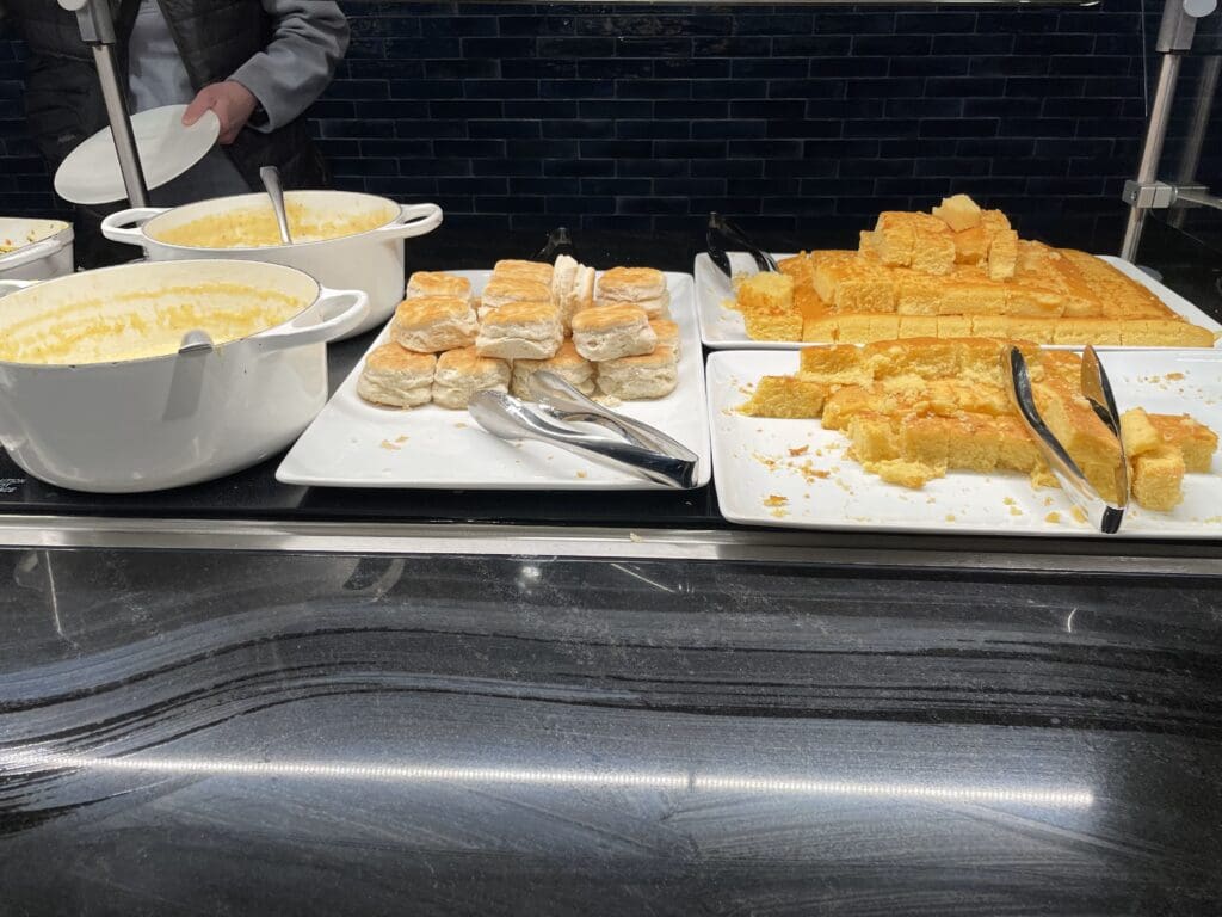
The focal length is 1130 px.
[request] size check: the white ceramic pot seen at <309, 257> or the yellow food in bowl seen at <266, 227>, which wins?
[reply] white ceramic pot
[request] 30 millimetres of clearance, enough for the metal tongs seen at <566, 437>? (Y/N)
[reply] N
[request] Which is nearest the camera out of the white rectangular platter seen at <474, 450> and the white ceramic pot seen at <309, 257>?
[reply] white rectangular platter
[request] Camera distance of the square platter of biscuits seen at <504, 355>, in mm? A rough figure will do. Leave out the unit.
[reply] 1037
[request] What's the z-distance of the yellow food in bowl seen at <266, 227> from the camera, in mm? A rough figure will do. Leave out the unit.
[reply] 1305
